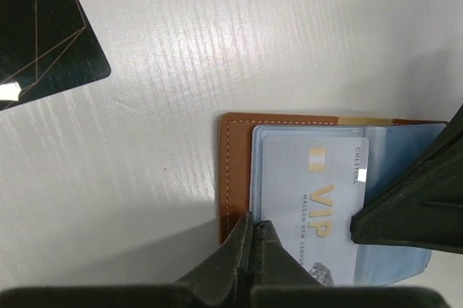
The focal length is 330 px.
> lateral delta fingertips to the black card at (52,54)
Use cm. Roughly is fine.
left 7
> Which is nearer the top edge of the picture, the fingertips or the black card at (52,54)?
The black card at (52,54)
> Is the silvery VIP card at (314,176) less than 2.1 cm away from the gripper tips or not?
No
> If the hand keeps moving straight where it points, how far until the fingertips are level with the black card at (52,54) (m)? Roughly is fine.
0.02
